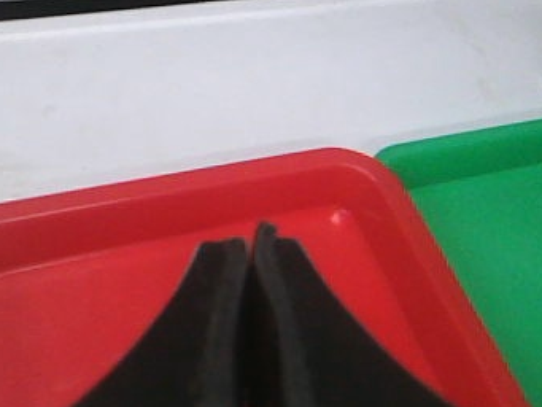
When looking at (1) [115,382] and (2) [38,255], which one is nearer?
(1) [115,382]

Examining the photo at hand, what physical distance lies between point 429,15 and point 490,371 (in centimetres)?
31.2

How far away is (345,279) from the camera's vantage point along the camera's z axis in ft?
1.470

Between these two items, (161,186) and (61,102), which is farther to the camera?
(61,102)

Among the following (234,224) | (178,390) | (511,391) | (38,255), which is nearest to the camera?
(178,390)

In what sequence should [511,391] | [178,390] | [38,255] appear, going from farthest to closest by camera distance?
1. [38,255]
2. [511,391]
3. [178,390]

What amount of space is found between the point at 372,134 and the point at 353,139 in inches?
0.59

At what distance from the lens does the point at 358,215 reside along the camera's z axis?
18.37 inches

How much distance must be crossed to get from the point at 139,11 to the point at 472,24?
0.856 feet

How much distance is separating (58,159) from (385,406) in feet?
1.359

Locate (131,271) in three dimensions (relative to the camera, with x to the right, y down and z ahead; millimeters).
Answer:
(-76, 36, 428)

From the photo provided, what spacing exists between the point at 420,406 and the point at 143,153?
41.6 centimetres

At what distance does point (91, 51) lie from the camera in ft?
1.707

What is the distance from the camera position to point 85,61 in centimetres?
51.4

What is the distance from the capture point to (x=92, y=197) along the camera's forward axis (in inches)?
16.34

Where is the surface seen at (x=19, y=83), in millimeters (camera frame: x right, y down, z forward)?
(-162, -77, 493)

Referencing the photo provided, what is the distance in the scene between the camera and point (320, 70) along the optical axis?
0.549 metres

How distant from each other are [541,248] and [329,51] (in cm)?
19.7

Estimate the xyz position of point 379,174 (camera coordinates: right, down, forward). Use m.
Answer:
(0.063, -0.017, 0.457)

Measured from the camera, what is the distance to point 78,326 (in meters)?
0.405

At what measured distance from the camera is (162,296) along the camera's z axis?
16.68 inches

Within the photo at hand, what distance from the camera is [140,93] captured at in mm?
506

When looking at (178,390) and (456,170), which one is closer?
(178,390)
